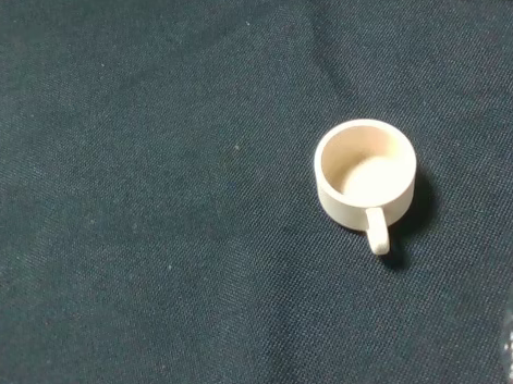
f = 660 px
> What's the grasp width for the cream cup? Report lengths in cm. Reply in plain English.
Around 5.6 cm across.
